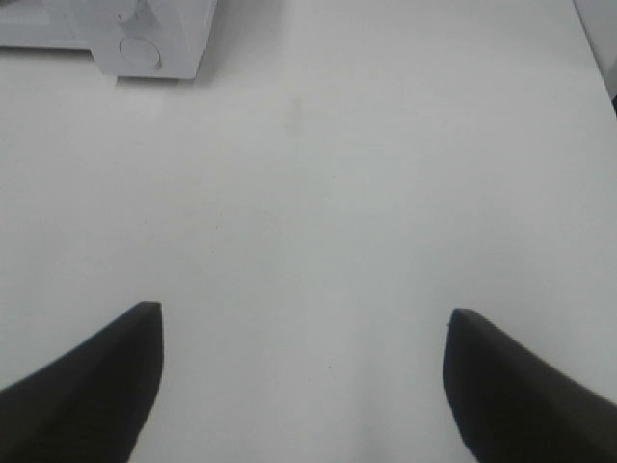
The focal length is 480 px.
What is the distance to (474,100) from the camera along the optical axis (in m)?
0.474

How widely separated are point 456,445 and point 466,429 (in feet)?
0.747

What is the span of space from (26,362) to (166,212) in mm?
146

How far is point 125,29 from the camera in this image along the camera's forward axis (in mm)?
421

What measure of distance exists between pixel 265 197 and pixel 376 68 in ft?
0.633

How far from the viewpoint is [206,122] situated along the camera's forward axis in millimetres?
460

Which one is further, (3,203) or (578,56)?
(578,56)

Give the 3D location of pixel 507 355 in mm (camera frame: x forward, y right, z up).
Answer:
(97, 40, -28)

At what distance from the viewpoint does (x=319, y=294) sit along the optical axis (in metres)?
0.366

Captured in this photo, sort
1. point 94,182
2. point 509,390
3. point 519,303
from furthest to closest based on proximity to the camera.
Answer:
point 94,182 → point 519,303 → point 509,390

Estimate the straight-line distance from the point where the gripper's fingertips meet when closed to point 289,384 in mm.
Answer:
230

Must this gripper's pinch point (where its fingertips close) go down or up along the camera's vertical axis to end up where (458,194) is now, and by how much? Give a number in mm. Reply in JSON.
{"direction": "up", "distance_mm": 55}

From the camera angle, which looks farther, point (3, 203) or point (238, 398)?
point (3, 203)

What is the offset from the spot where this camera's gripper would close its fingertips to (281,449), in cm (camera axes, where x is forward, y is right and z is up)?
(19.4, -2.3, -11.2)

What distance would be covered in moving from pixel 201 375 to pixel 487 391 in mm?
266

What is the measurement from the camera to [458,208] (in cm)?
40.8

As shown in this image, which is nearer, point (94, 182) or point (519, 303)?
point (519, 303)

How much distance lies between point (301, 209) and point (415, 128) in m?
0.140

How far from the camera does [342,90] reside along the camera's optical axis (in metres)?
0.481

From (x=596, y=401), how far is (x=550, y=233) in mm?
356

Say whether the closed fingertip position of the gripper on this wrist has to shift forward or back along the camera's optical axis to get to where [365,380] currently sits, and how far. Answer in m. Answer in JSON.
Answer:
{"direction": "forward", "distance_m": 0.216}

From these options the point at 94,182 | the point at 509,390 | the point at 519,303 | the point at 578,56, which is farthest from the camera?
the point at 578,56

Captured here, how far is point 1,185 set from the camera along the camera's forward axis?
42.1 cm

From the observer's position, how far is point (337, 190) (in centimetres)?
41.7

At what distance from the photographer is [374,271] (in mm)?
377

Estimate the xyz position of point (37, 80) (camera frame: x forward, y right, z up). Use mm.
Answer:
(486, -271, 132)

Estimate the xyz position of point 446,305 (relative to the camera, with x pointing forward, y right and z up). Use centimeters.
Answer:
(36.2, 10.3, -6.9)
